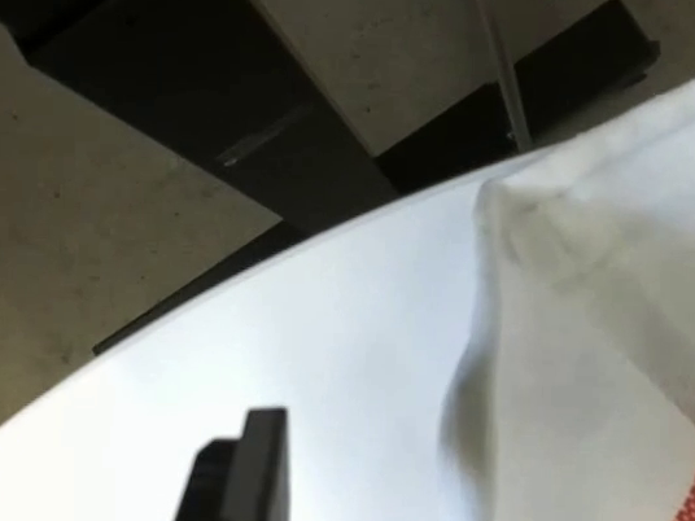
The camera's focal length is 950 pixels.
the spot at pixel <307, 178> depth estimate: 0.667 m
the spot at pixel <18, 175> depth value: 1.126 m
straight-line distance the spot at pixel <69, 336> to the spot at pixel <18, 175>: 0.198 m
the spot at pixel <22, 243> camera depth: 1.117 m
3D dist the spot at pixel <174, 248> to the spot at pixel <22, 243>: 0.184 m
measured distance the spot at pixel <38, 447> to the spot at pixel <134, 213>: 0.868 m
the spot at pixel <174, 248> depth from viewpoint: 1.085 m
